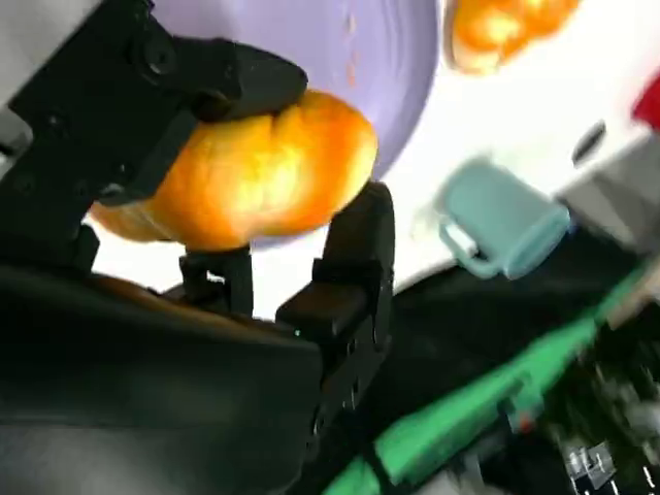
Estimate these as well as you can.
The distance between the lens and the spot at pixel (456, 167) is 15.1 inches.
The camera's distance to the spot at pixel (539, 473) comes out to 108.0 inches.
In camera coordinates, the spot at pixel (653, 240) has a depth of 54.3 inches.
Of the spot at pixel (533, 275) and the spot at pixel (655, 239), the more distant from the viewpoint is the spot at pixel (655, 239).
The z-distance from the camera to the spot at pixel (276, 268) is 13.3 inches.
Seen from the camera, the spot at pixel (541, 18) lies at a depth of 10.0 inches.
